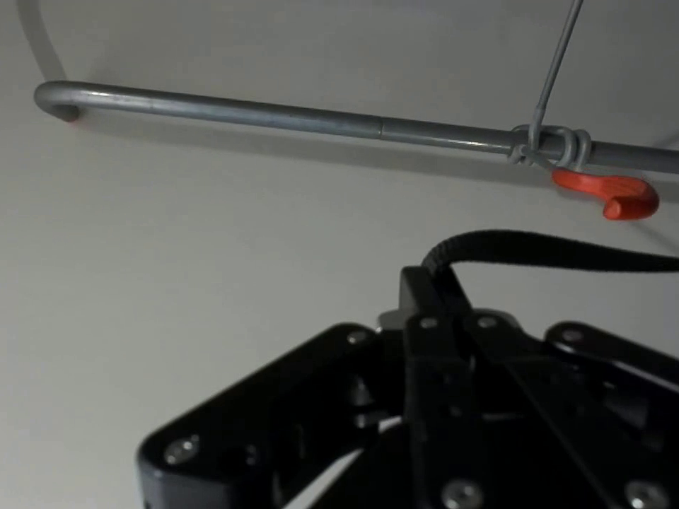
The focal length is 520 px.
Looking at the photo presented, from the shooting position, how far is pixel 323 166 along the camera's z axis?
2.497ft

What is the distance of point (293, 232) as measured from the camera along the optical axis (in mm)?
748

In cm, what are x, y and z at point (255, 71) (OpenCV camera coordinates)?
(-12.5, -27.5, 77.6)

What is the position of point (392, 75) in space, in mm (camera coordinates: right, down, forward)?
(81, -271, 784)

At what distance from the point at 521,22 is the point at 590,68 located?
0.127m

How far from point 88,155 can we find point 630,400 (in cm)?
78.4

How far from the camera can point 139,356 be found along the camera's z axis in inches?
28.18

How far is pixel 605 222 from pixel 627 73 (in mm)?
236

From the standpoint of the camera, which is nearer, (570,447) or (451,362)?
(570,447)

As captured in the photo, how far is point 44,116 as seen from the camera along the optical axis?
753mm

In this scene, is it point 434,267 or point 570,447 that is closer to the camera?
point 570,447

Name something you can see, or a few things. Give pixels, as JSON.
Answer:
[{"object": "black strap", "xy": [554, 252]}]

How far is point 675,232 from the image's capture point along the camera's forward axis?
2.537 ft

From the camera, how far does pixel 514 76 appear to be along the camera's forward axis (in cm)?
79.1

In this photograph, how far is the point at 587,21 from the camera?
80.3cm

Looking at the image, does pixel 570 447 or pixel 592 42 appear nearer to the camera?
pixel 570 447

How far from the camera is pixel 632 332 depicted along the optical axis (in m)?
0.755

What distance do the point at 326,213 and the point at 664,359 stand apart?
0.653m
